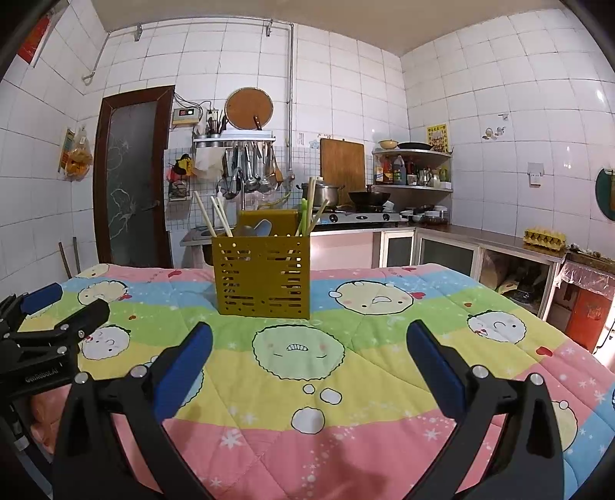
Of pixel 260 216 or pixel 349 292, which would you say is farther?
pixel 349 292

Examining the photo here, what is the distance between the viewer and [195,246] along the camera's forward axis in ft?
3.939

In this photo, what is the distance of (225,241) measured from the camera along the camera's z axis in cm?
34.0

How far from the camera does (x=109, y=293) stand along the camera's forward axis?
1.235 feet

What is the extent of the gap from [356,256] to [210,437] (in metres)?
1.431

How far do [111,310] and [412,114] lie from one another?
275.2 cm

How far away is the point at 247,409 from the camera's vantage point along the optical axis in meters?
0.177

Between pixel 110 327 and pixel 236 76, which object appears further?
pixel 236 76

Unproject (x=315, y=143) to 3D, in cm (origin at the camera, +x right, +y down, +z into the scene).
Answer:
(5.7, -88.3, 177.5)

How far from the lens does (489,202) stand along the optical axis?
1457 millimetres

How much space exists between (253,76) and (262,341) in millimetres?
1942

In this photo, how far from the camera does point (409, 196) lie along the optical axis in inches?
84.68

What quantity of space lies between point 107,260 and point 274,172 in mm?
1473

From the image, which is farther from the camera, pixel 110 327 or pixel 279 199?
pixel 279 199

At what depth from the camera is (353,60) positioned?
173.0 cm

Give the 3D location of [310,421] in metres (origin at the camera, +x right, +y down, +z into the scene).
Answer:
(0.002, 0.144, 0.165)

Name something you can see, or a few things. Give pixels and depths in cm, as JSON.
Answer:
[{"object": "green utensil", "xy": [305, 215], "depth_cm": 38.6}]

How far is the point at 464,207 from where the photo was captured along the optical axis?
5.576ft
